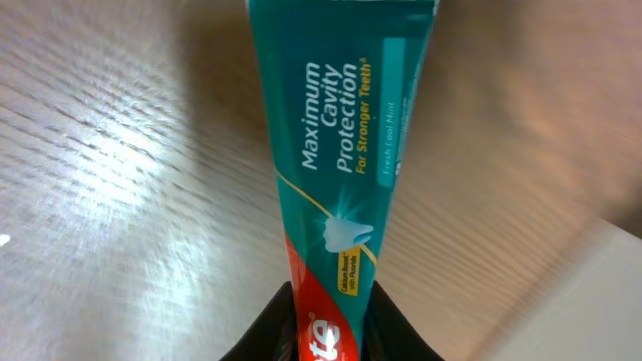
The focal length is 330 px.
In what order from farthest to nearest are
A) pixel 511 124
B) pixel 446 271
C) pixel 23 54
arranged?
pixel 446 271
pixel 511 124
pixel 23 54

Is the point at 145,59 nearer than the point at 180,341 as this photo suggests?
Yes

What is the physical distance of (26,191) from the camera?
97 millimetres

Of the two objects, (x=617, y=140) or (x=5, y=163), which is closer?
(x=5, y=163)

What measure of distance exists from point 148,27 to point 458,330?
0.20 m

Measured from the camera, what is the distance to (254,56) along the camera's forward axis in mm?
97

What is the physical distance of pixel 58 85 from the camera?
88 millimetres

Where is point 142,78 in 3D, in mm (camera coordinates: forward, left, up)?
(92, 52, 29)

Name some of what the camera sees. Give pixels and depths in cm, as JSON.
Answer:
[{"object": "tube", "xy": [341, 150], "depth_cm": 6.0}]

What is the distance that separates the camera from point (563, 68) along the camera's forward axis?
12.7cm

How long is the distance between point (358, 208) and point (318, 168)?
1.1 cm

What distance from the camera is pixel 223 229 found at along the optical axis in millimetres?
119

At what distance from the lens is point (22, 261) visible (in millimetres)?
105

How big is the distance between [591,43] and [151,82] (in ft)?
0.52

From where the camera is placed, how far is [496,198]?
0.15 meters

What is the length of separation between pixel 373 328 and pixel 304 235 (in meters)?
0.03

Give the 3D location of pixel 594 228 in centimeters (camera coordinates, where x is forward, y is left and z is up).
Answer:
(17.4, -14.6, -2.5)

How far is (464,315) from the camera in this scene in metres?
0.18
